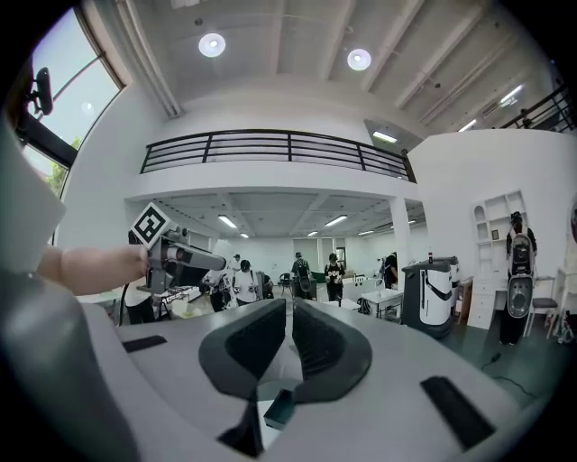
> Need the closer of the spot at pixel column 314, row 112 and the spot at pixel column 210, row 266 to the camera.
The spot at pixel column 210, row 266.
> What's the additional depth of the spot at pixel column 313, row 260 compared with the spot at pixel column 208, row 177?
400 cm.
> How far away from the viewer does the spot at pixel column 279, row 127 sit?
242 cm.
> Does the spot at pixel column 361, row 186 fall at a range of less than 400 cm from the camera?
Yes.
